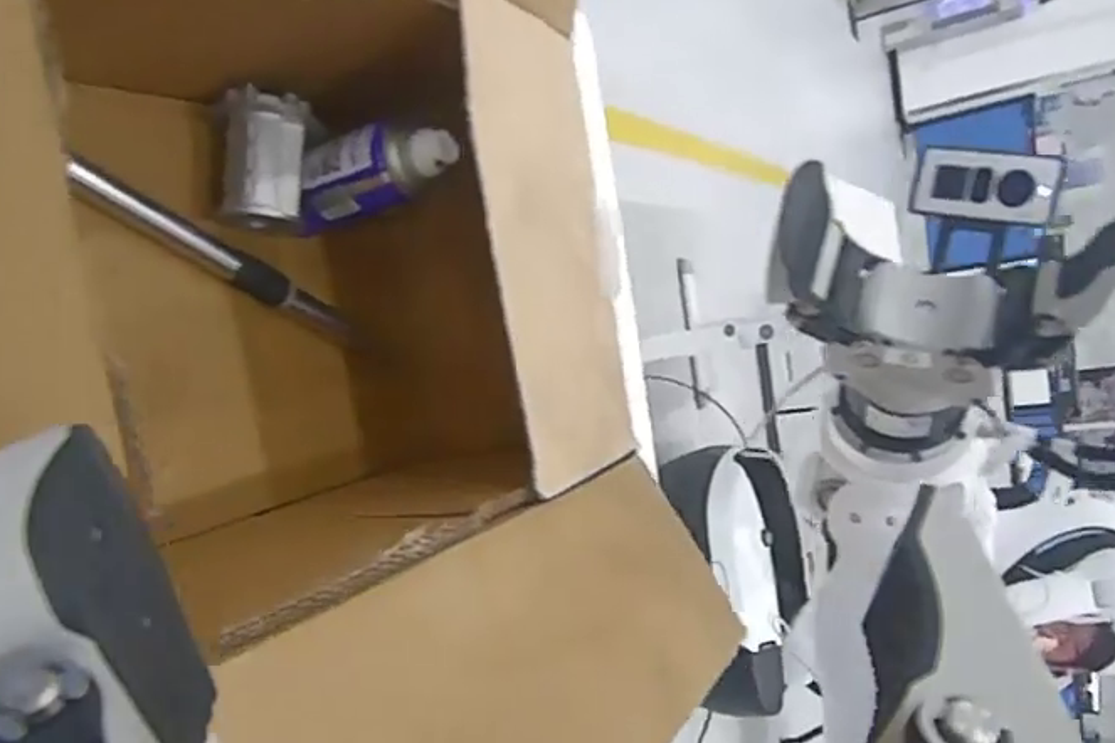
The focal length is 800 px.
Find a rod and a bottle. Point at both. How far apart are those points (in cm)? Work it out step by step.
Rod: pixel (261, 281), depth ≈ 42.6 cm
Bottle: pixel (365, 170), depth ≈ 40.7 cm
Difference across the image ≈ 7.9 cm
Depth difference = 42.6 − 40.7 = 1.9 cm
Straight-line distance = √(difference across the image² + depth difference²) = √(7.9² + 1.9²) = 8.1 cm
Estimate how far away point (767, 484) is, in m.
2.21
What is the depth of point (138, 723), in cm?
8.3
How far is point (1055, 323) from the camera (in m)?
0.31
